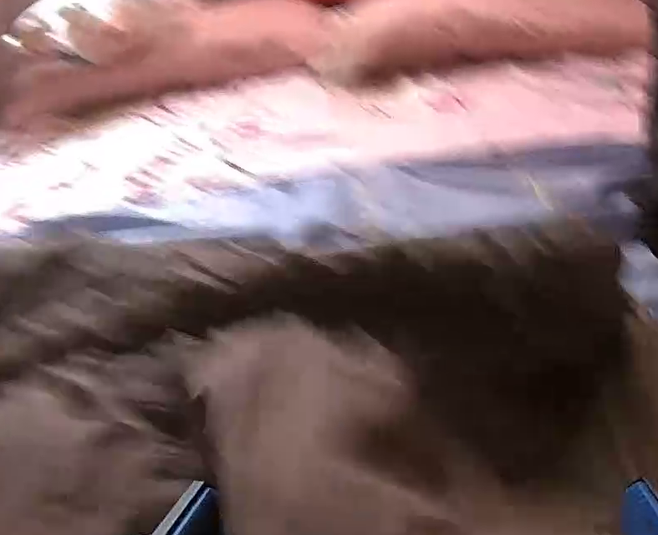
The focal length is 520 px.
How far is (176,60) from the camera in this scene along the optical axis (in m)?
0.859

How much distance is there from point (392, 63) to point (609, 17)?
1.447 ft

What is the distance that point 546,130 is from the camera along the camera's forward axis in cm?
57.3

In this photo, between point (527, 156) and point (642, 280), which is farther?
point (527, 156)

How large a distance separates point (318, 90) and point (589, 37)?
478 millimetres

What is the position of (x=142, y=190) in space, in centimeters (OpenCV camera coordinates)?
(-22.5, -9.7, 59.4)

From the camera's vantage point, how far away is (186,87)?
880 millimetres

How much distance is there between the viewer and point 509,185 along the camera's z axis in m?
0.484

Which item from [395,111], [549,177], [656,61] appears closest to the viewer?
[656,61]

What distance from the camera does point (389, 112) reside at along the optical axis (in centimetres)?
67.2

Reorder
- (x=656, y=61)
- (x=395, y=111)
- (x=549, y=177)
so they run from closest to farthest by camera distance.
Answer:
(x=656, y=61) → (x=549, y=177) → (x=395, y=111)

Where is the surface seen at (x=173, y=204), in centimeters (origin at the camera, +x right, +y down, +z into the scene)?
(-17.1, -7.2, 54.9)

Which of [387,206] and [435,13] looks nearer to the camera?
[387,206]

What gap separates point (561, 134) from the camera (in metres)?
0.562

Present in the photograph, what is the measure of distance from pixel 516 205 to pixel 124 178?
47.6 centimetres

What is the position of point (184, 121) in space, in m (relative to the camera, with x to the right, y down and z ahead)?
(-0.228, -0.228, 0.765)

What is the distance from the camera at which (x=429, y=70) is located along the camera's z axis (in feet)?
2.546

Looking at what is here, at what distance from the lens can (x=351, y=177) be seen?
53.7cm

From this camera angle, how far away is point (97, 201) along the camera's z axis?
597 mm

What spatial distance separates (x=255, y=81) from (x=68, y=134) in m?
0.354

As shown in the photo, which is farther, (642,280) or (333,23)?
(333,23)

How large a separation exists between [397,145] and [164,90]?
515 mm

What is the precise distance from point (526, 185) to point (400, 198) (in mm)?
124
